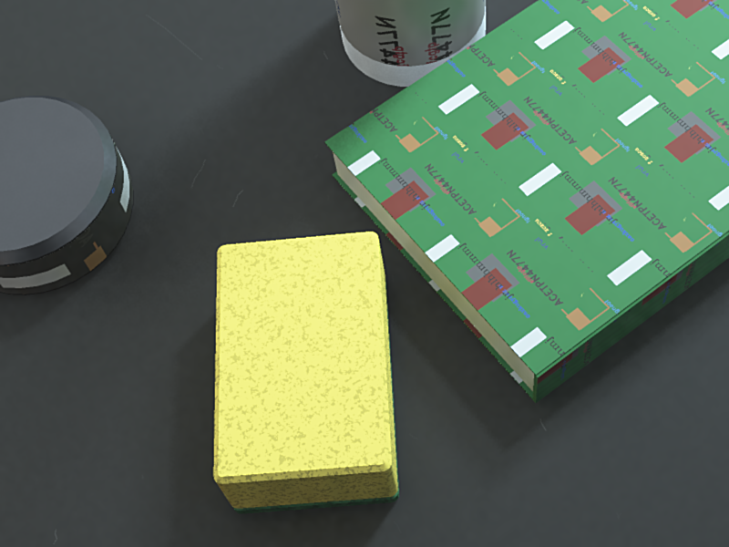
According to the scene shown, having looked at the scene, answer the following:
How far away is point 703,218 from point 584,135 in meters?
0.060

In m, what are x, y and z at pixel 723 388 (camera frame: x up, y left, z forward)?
(-0.045, -0.139, 0.457)

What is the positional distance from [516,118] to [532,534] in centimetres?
17.1

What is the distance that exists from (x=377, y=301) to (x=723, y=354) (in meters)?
0.139

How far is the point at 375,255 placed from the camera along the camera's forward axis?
1.498 ft

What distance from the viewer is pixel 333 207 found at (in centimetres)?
51.4

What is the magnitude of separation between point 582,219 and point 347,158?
0.330 ft

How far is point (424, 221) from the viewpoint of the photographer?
476mm

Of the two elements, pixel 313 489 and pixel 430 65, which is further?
pixel 430 65

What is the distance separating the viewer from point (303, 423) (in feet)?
1.397

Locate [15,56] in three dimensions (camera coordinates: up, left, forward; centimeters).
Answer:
(10.5, 16.9, 57.4)

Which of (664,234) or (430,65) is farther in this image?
(430,65)

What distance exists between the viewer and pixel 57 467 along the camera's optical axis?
0.470 metres

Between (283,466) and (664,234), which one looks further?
(664,234)

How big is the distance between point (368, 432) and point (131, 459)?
4.16 inches

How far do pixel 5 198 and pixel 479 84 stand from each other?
0.205m

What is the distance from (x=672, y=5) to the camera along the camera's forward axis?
515 millimetres

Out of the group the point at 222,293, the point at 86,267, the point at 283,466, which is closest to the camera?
the point at 283,466

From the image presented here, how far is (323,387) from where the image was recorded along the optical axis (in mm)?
432

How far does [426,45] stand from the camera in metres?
0.516

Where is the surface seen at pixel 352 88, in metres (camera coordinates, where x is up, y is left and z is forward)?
(0.085, 0.006, 0.544)

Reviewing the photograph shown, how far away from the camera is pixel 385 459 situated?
1.366 feet

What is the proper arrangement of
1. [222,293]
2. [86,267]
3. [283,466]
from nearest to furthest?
[283,466] → [222,293] → [86,267]
